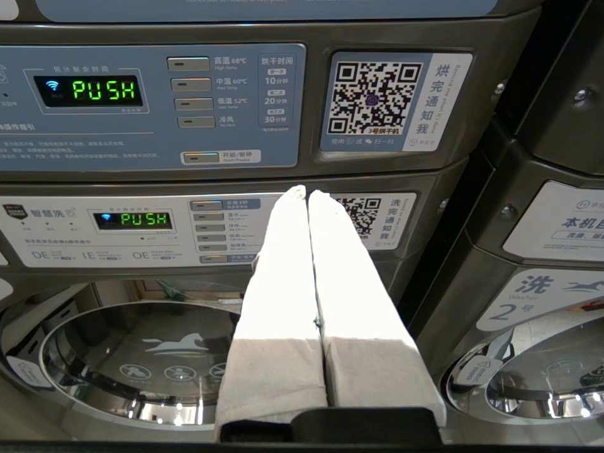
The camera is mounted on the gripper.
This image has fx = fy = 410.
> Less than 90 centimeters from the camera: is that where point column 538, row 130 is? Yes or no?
Yes
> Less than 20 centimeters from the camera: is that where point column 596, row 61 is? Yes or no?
No
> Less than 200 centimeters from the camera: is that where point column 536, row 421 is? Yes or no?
Yes
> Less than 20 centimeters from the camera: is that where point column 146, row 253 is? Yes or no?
No
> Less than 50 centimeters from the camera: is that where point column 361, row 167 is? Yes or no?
Yes
